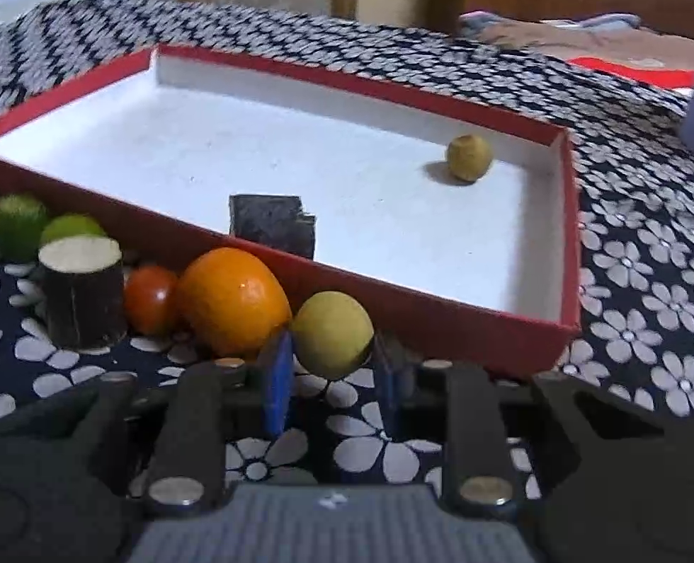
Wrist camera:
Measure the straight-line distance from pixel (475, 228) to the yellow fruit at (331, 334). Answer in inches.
6.1

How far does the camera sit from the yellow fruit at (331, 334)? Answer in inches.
5.7

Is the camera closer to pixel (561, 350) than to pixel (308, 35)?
Yes.

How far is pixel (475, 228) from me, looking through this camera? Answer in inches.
10.8

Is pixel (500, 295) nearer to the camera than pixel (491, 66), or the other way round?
pixel (500, 295)

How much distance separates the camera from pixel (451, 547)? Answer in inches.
2.1

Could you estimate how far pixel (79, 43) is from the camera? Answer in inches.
20.0

